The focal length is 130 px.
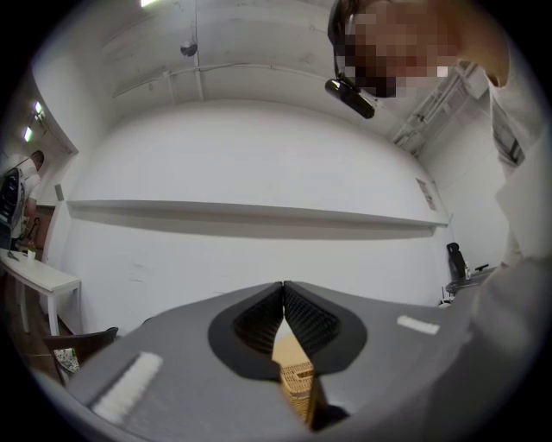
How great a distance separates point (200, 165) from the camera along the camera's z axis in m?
0.77

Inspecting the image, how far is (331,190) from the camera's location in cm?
86.2

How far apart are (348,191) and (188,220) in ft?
3.77

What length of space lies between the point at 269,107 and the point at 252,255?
64.11 inches

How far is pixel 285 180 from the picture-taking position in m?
0.82

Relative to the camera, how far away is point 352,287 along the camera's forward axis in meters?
0.78

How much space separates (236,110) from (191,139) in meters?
0.66

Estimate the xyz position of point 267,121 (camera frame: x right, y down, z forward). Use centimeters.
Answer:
(-9.9, -97.7, 111.1)

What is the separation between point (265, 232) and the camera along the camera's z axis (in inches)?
32.72

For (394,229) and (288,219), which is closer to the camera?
(288,219)

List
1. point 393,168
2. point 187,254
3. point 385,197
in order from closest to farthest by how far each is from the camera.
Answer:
point 187,254 → point 385,197 → point 393,168

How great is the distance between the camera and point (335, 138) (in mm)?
1195

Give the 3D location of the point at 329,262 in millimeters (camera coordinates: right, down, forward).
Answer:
(347, 295, 823)

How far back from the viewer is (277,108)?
4.201 ft

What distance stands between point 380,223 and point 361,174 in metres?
0.47

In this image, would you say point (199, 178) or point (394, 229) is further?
point (394, 229)

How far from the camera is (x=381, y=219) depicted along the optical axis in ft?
3.07
